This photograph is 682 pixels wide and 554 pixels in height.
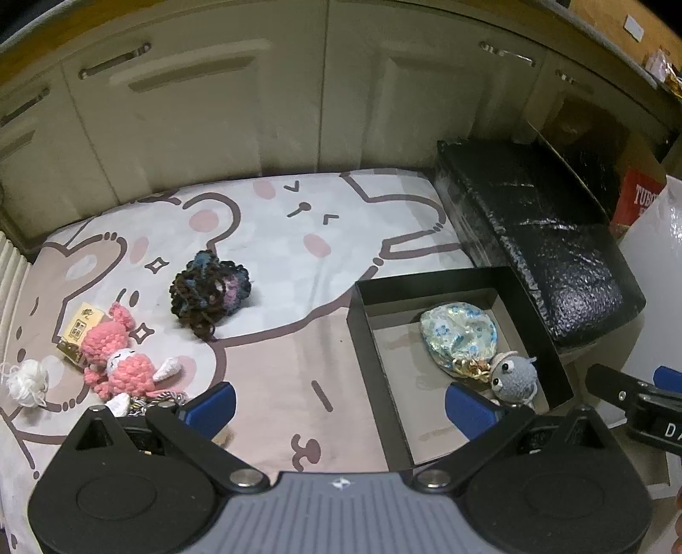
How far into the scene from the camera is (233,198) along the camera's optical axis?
43.9 cm

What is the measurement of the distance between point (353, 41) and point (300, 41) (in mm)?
67

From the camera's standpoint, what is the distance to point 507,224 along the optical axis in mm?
359

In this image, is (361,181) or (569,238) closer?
(569,238)

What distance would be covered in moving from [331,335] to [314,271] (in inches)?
3.50

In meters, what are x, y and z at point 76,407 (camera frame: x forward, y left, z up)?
(0.270, 0.315, -0.114)

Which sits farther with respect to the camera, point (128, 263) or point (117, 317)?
point (128, 263)

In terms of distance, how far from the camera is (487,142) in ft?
1.47

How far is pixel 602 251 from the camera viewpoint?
1.132ft

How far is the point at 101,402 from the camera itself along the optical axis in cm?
27.8

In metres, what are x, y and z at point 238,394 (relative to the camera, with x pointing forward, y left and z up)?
(0.302, 0.102, -0.084)

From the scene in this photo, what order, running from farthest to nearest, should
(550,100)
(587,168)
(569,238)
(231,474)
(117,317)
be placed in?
1. (587,168)
2. (550,100)
3. (569,238)
4. (117,317)
5. (231,474)

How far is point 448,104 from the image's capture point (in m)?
0.40

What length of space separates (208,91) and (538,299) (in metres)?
0.48

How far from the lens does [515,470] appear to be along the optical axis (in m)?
0.06

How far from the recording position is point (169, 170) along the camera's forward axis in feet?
1.34

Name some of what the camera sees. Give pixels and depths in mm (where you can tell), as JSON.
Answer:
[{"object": "grey crocheted mouse", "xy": [514, 377], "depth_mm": 285}, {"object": "white yarn ball", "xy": [28, 382]}, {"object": "pink crocheted doll", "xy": [122, 362], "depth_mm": 255}, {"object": "small yellow card", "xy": [83, 326], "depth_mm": 295}, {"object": "round floral satin pouch", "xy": [458, 335], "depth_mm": 323}, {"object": "black bubble-wrapped package", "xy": [546, 238], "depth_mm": 348}]

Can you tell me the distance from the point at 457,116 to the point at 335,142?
20.5cm
